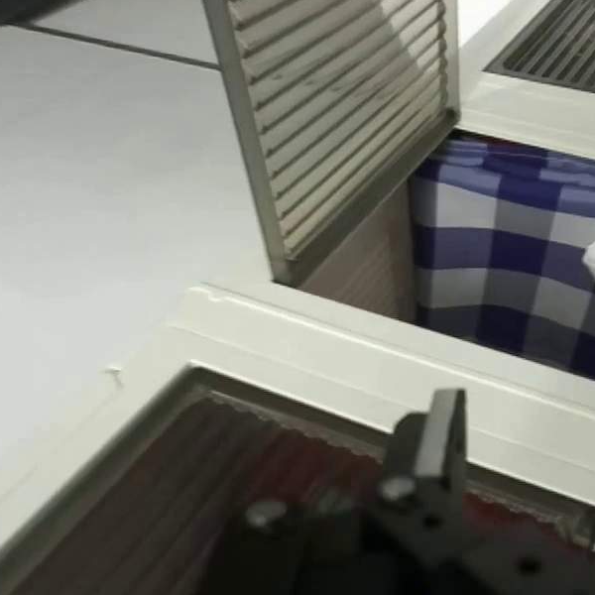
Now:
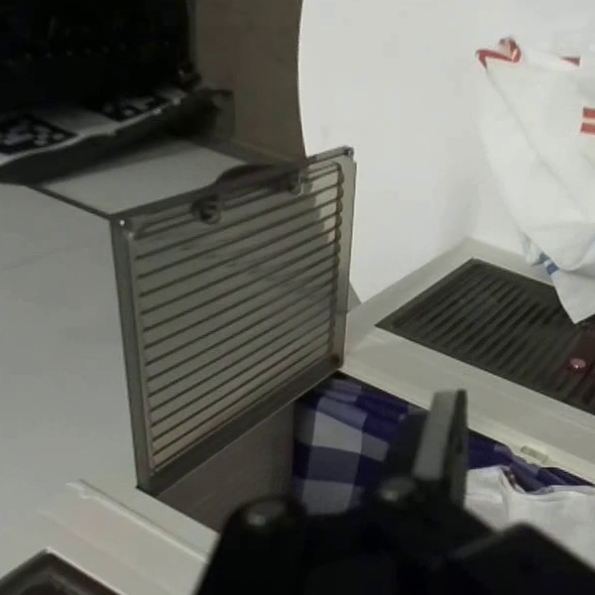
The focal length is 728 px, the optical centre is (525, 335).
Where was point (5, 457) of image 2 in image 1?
[89, 311]
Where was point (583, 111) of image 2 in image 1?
out of view
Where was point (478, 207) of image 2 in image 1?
out of view
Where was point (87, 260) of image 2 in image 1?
[105, 96]
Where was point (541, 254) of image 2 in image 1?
out of view
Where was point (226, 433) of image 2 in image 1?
[354, 209]
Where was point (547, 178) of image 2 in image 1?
out of view
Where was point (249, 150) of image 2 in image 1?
out of view
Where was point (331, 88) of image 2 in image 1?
out of view
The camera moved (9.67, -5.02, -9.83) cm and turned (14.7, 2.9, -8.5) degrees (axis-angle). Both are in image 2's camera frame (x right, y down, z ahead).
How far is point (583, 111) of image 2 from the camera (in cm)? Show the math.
Same point in image 1: out of view, so can't triangulate
Estimated depth ≈ 72.0 cm
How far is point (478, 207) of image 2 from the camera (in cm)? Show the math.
Same point in image 1: out of view, so can't triangulate
Estimated depth ≈ 87.6 cm
